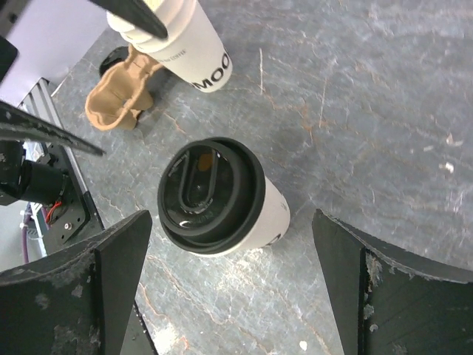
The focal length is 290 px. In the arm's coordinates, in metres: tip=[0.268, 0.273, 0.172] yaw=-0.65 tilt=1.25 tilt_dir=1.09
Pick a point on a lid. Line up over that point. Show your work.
Lid: pixel (204, 183)
Where the gripper would land: (305, 248)
Offset right in the image ≈ -0.041 m
Offset up in the image ≈ 0.037 m
Image right, in the arm's axes = (cos(yaw), sin(yaw)) = (cos(-0.65), sin(-0.65)) = (0.796, -0.605)
Image up, in the arm's axes = (-sin(yaw), cos(yaw)) = (0.605, 0.796)
Move = offset right · image right + offset up · image up = -0.041 · (0.796, -0.605) + 0.037 · (0.605, 0.796) = (-0.010, 0.054) m
Target = tip + move = (0.268, 0.273) + (-0.010, 0.054) = (0.258, 0.327) m
Distance to move = √((-0.010)² + 0.054²) = 0.055 m
Lined up to begin with (within 0.02 m)? 0.055 ≥ 0.02, so no
